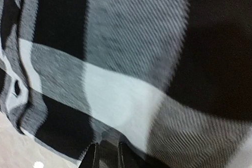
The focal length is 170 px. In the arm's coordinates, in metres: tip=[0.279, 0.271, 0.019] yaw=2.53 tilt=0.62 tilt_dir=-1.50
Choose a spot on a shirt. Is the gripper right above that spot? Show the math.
Shirt: at (135, 44)
Going straight down, the gripper lands at: (108, 150)
Error right in the picture ≈ 0.021 m
Error up in the picture ≈ 0.060 m
Picture right, in the arm's axes = (cos(yaw), sin(yaw)) = (cos(2.53), sin(2.53)) = (-0.819, 0.574)
Picture up, in the arm's axes = (-sin(yaw), cos(yaw)) = (-0.574, -0.819)
Move = error right × picture right + error up × picture up = 0.021 × (-0.819, 0.574) + 0.060 × (-0.574, -0.819) = (-0.052, -0.037) m
Goal = tip + move = (0.279, 0.271) + (-0.052, -0.037) = (0.227, 0.234) m
Length of the move = √((-0.052)² + (-0.037)²) = 0.064 m
Lined up (within 0.02 m)? 0.064 ≥ 0.02, so no
